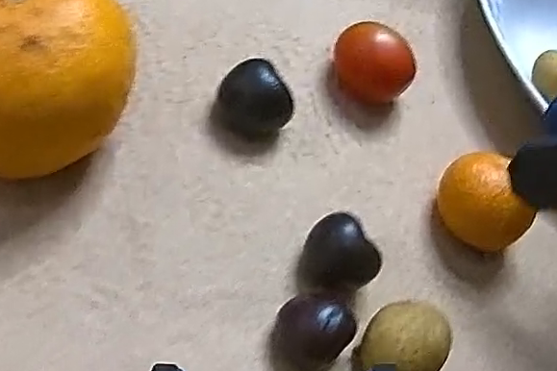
Input: What's the red tomato's width? (Unit: centimeters) Reply in plain English.
Output: Width-wise, the red tomato comes in at 2.8 cm.
Input: i need the depth for the red tomato
(Unit: centimeters) Reply in plain English.
Output: The red tomato has a depth from the camera of 18.2 cm.
Input: distance between the yellowish fruit located at (407, 340) and the large mandarin located at (19, 69)? (Unit: centimeters) Reply in plain English.
Output: The actual distance between the yellowish fruit and the large mandarin is close to 11.5 cm.
